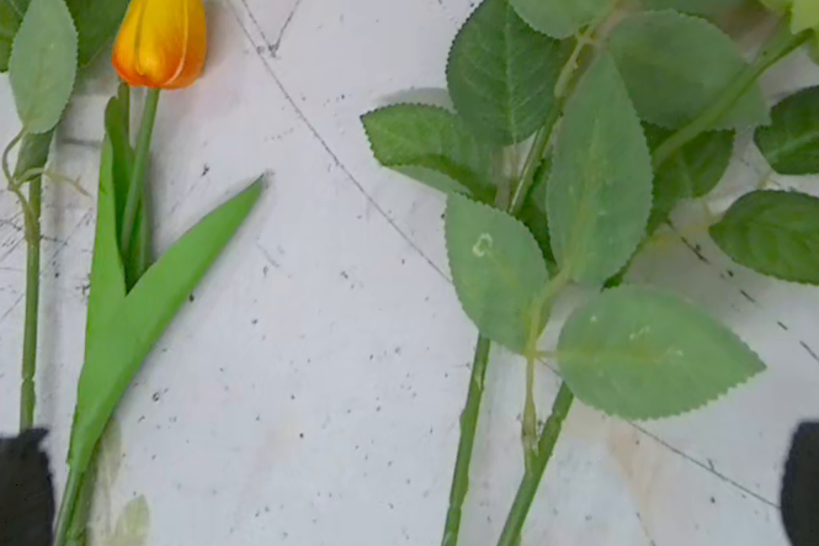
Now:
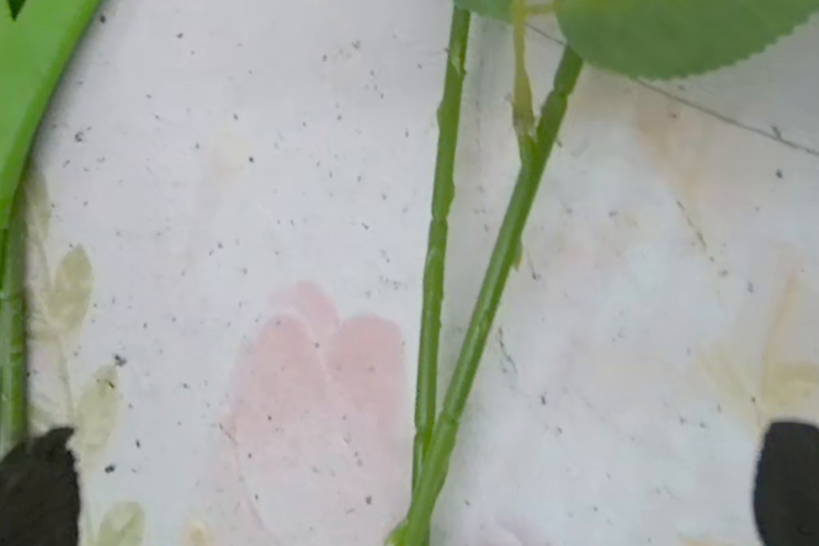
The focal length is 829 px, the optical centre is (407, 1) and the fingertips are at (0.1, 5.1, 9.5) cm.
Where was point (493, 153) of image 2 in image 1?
[499, 455]
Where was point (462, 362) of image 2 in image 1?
out of view
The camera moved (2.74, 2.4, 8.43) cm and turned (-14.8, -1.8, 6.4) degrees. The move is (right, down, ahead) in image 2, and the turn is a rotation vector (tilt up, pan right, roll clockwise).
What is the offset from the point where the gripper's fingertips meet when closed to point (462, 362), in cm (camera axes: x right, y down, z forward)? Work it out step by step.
In image 1: out of view, so can't triangulate
Estimated depth ~ 18.4 cm
Right of the camera ~ 1.2 cm
Down from the camera ~ 7.5 cm
Offset = (right, down, depth) - fingertips = (1.2, 7.5, 18.4) - (0.1, 5.1, 9.5) = (1.1, 2.4, 8.9) cm
Between the fingers? no
